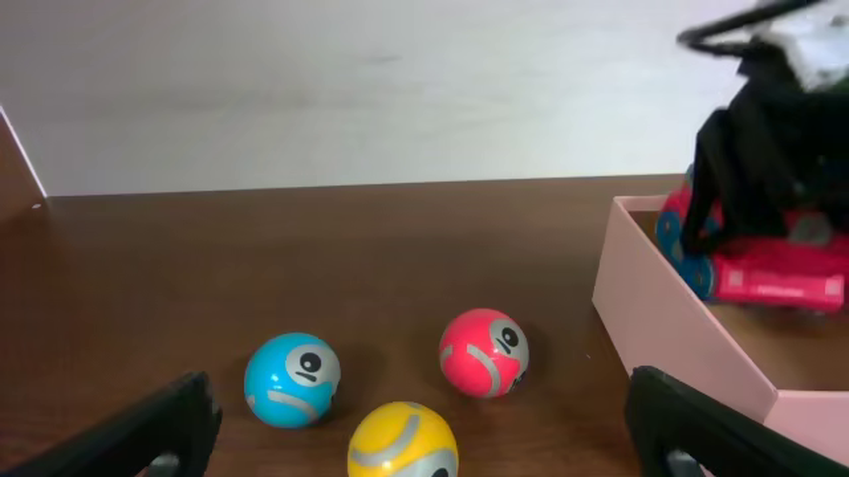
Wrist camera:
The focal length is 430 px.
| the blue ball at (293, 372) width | 54 millimeters |
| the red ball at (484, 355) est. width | 57 millimeters |
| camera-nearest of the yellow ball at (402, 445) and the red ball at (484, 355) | the yellow ball |
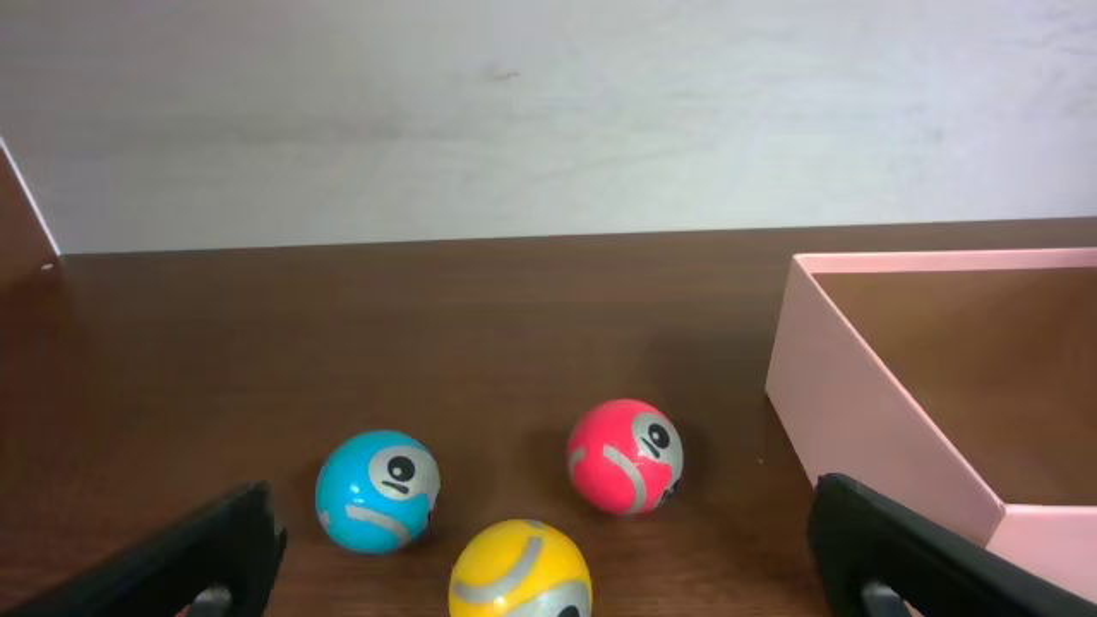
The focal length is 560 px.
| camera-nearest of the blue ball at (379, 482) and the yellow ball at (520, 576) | the yellow ball |
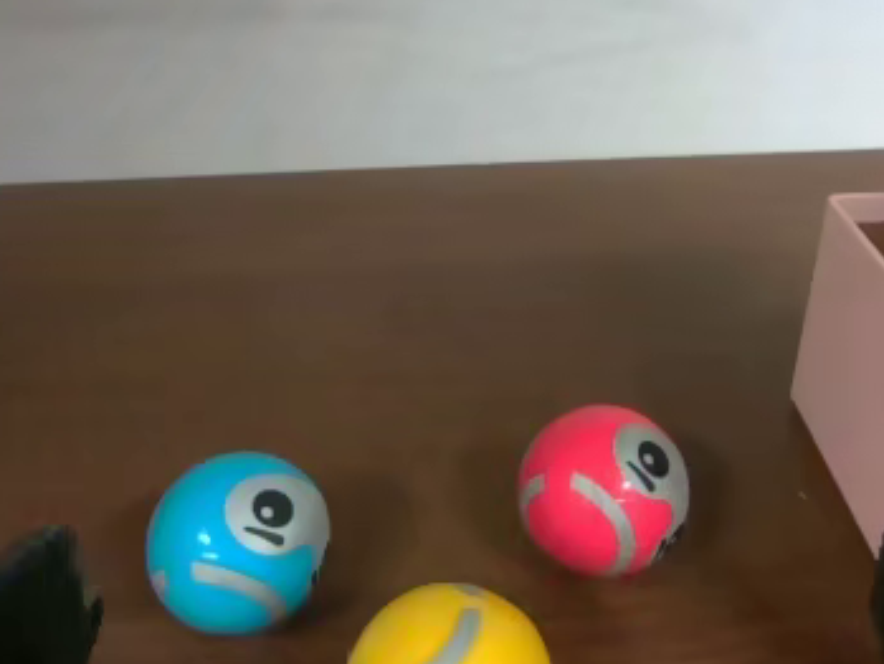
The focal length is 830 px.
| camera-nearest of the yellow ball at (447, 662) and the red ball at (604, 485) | the yellow ball |
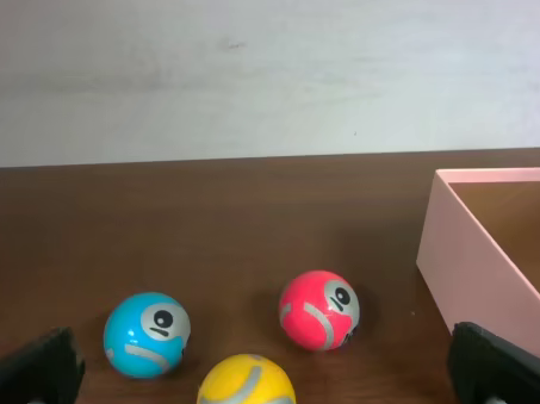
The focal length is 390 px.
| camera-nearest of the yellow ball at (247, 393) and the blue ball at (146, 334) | the yellow ball |
